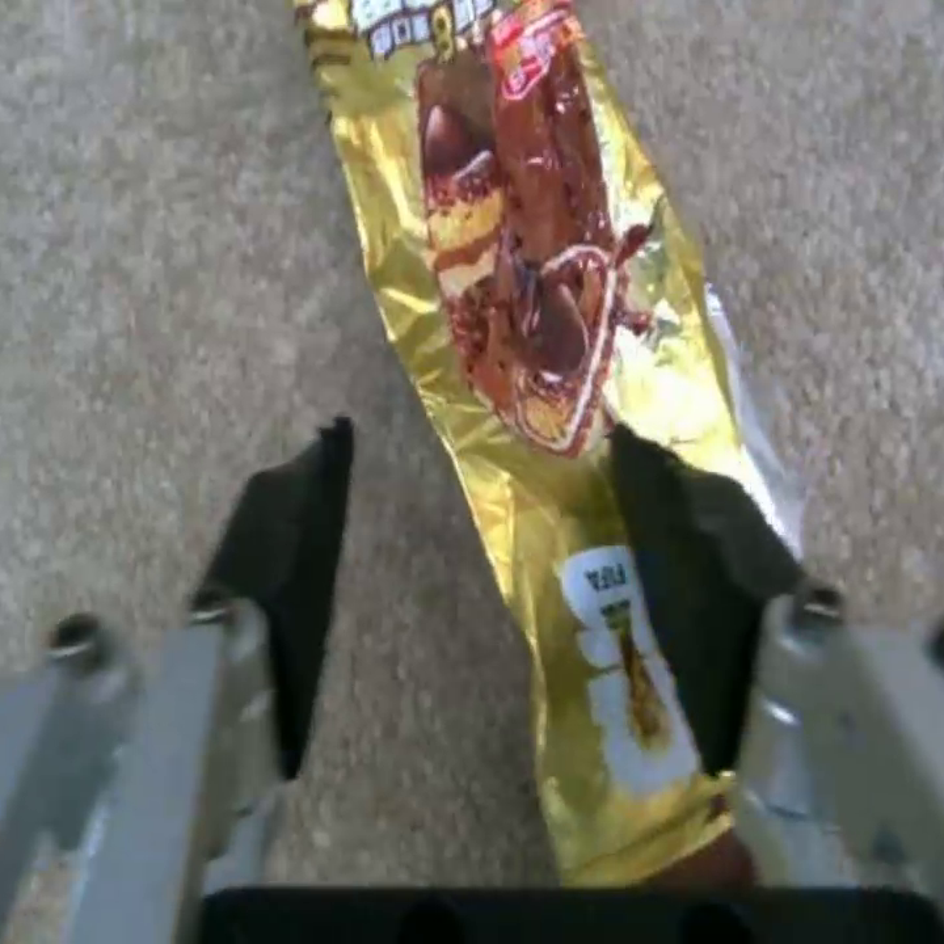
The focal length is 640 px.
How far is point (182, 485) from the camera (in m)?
0.14
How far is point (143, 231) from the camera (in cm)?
15.7
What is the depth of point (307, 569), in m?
0.09
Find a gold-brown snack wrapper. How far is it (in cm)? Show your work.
Pixel: (552, 312)
Endpoints: (446, 447), (733, 354)
Size in the image = sqrt((733 - 446)^2 + (447 - 354)^2) = 302 px
Actual size ≈ 6.2 cm
Distance = focal length * actual size / size in the image = 640 * 6.2 / 302 = 13.1 cm
